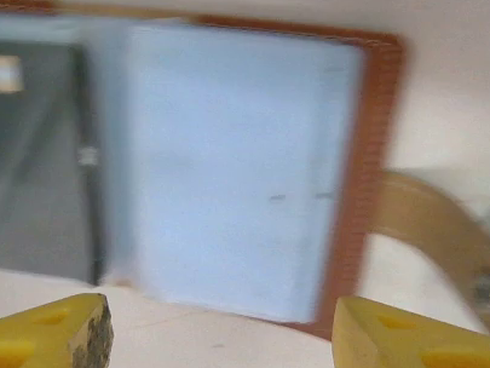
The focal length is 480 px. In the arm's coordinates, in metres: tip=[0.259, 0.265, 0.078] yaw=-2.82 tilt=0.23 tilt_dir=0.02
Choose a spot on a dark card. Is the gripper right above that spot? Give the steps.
Dark card: pixel (18, 154)
Going straight down, the gripper lands at: (265, 175)
Offset right in the image ≈ -0.080 m
Offset up in the image ≈ 0.004 m
Image right, in the arm's axes = (cos(yaw), sin(yaw)) = (cos(-2.82), sin(-2.82)) = (-0.949, -0.316)
Image up, in the arm's axes = (-sin(yaw), cos(yaw)) = (0.316, -0.949)
Move = offset right * image right + offset up * image up = -0.080 * (-0.949, -0.316) + 0.004 * (0.316, -0.949) = (0.077, 0.021) m
Target = tip + move = (0.259, 0.265) + (0.077, 0.021) = (0.336, 0.286) m
Distance to move = sqrt(0.077^2 + 0.021^2) = 0.080 m
Lined up (within 0.02 m)? 0.080 >= 0.02, so no
